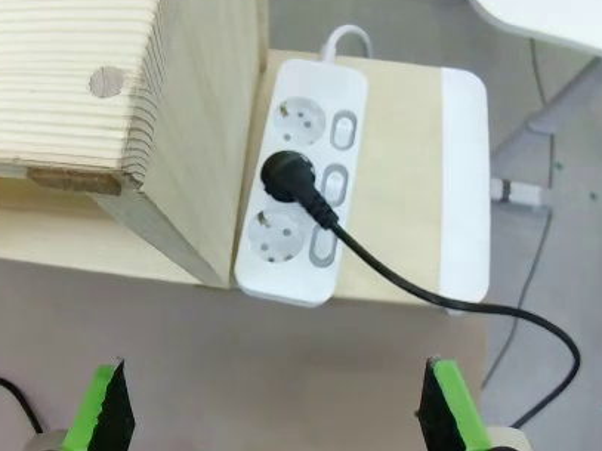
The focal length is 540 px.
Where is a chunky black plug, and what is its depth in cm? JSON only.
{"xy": [287, 173], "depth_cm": 34.6}
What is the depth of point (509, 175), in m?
1.380
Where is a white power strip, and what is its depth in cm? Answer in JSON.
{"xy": [287, 258], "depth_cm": 35.5}
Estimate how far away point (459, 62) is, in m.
1.466
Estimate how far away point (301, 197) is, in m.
0.348
